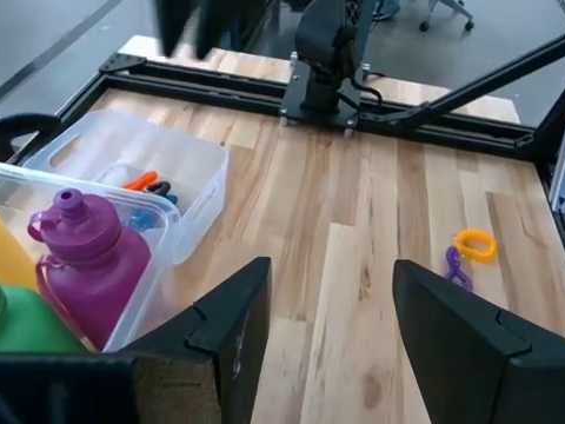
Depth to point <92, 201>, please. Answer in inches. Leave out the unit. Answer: 10.2
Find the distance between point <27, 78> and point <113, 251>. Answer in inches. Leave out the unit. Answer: 93.1
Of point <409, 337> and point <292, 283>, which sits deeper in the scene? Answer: point <292, 283>
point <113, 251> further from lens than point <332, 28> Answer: No
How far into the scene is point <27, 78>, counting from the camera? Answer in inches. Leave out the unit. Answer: 83.5
